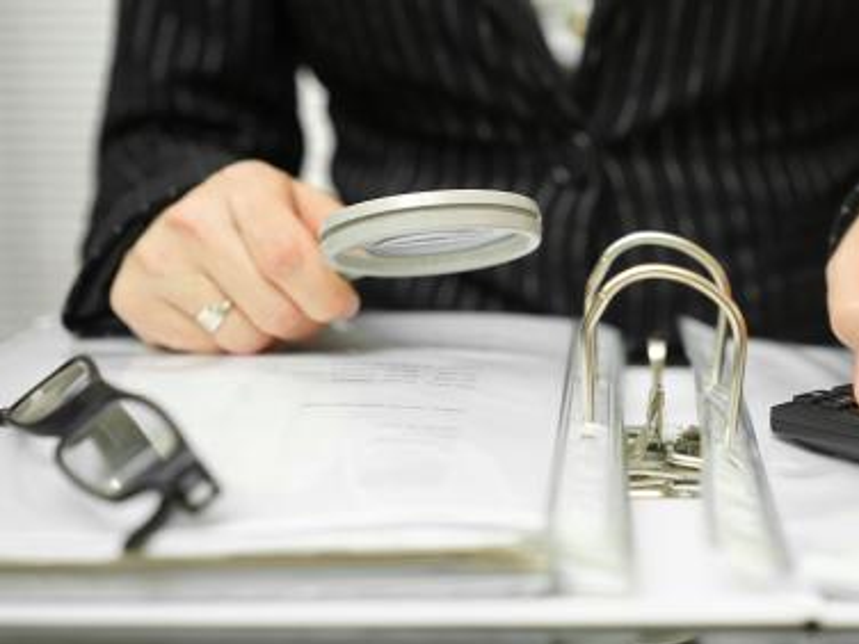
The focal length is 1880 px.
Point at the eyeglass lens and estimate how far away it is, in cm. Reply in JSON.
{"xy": [119, 446], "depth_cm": 65.1}
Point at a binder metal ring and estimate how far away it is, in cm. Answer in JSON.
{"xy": [670, 277], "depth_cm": 71.7}
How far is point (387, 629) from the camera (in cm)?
61.7
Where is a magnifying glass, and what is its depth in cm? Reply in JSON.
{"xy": [430, 234], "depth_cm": 74.6}
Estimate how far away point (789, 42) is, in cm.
106.9
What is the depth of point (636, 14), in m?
1.036
